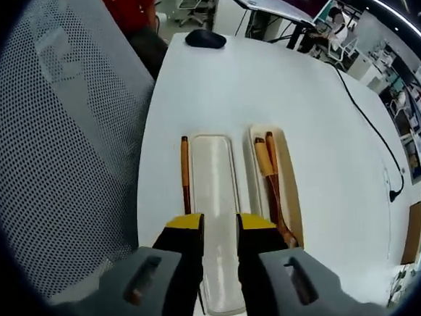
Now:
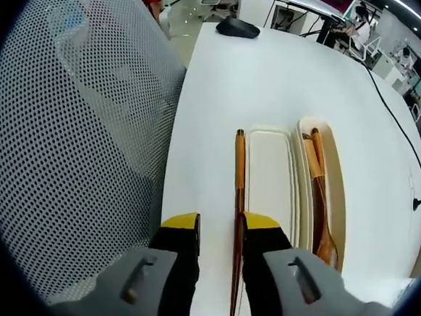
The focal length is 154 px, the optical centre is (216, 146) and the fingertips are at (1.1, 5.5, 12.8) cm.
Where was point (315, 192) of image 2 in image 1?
[267, 188]
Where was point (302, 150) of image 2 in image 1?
[252, 152]
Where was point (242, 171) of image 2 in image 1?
[186, 172]
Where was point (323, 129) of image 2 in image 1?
[277, 133]
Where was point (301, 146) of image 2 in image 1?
[251, 149]
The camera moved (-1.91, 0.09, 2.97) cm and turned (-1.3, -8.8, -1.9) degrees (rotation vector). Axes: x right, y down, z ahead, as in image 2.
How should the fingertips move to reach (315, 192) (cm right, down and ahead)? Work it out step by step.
Match in image 1: (267, 188)
Lens distortion: too large to triangulate
Estimated depth ~ 13.4 cm
Right of the camera ~ 10.6 cm
Down from the camera ~ 4.9 cm
Offset = (right, down, depth) - fingertips = (10.6, 4.9, 13.4) - (1.1, 5.5, 12.8) = (9.5, -0.6, 0.6) cm
Between the fingers? no
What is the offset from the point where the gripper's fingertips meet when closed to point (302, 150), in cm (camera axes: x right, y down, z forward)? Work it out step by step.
Match in image 1: (252, 152)
Lens distortion: too large to triangulate
Estimated depth ~ 14.5 cm
Right of the camera ~ 9.1 cm
Down from the camera ~ 0.4 cm
Offset = (right, down, depth) - fingertips = (9.1, 0.4, 14.5) - (1.1, 5.5, 12.8) = (8.0, -5.1, 1.7) cm
Between the fingers? no
